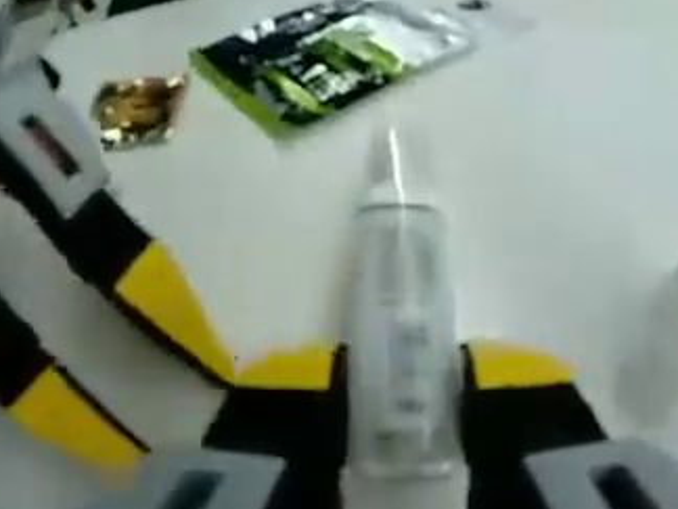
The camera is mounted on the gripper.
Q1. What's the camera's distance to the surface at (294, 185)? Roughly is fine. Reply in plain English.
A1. From the lens, the surface at (294, 185) is about 19 cm away.

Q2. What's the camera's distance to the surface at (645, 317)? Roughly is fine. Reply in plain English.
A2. From the lens, the surface at (645, 317) is about 14 cm away.

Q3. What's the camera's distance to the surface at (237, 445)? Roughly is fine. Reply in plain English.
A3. From the lens, the surface at (237, 445) is about 8 cm away.

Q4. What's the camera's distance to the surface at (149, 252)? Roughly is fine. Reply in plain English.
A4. From the lens, the surface at (149, 252) is about 12 cm away.

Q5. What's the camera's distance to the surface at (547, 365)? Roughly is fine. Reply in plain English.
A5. From the lens, the surface at (547, 365) is about 9 cm away.

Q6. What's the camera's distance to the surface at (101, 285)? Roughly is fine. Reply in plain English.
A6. From the lens, the surface at (101, 285) is about 12 cm away.

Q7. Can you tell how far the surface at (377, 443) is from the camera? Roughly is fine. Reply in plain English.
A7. The z-distance from the camera to the surface at (377, 443) is 10 cm.

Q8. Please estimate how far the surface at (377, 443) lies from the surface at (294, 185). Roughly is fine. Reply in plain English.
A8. The direct distance between the surface at (377, 443) and the surface at (294, 185) works out to 12 cm.

